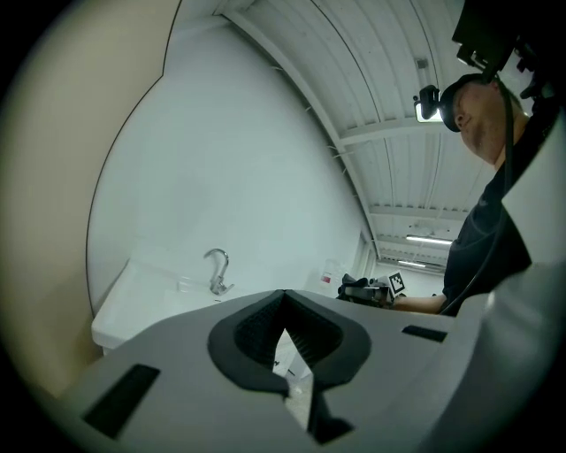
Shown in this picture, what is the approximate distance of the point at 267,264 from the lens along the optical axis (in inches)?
44.41

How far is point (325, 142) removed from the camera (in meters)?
1.702

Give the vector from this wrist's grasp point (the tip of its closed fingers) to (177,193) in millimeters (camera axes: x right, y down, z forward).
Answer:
(-603, -239, 513)

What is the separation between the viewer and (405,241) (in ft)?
11.698

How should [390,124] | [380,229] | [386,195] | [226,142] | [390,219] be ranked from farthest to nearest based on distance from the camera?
[380,229], [390,219], [386,195], [390,124], [226,142]

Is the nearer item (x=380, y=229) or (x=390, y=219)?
(x=390, y=219)

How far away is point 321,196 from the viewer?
166.4cm

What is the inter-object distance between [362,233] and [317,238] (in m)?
2.537

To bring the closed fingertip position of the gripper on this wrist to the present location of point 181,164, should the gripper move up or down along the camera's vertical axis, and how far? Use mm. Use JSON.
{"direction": "up", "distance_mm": 411}

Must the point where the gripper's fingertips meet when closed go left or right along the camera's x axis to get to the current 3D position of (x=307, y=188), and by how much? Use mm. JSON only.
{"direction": "right", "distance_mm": 262}

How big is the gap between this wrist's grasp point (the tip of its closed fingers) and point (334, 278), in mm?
1360

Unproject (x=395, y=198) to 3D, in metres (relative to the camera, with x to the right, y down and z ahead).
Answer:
(2.383, -0.587, 2.300)

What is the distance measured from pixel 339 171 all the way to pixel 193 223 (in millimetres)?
2165

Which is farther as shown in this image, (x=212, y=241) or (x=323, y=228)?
(x=323, y=228)

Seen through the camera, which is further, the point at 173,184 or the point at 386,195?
the point at 386,195

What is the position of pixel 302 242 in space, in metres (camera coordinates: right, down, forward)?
(0.207, 0.183, 1.444)

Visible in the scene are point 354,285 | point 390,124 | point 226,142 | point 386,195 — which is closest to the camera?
point 354,285

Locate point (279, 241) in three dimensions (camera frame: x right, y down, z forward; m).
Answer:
(-0.030, 0.136, 1.214)

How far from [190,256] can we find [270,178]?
0.831 meters

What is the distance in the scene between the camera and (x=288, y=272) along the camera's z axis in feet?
4.373

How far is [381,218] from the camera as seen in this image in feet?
10.562

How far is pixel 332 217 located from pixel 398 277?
66.44 inches

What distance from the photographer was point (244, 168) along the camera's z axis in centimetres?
91.1

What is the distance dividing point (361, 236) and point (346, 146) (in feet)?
9.521

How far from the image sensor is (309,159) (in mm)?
1452

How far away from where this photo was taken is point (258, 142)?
0.964 m

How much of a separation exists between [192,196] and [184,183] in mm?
90
